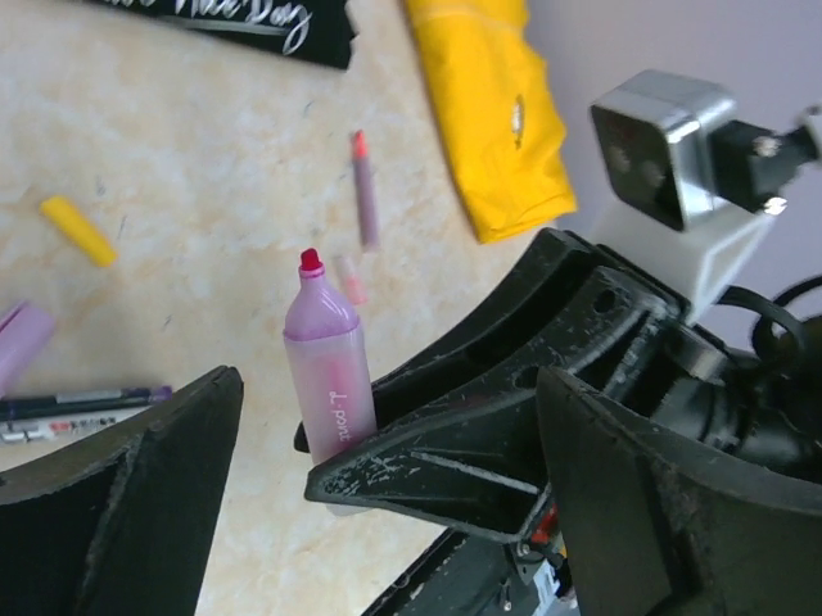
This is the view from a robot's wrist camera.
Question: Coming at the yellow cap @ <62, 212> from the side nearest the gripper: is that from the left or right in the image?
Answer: right

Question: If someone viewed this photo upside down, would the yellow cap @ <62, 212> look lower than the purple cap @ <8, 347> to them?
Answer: yes

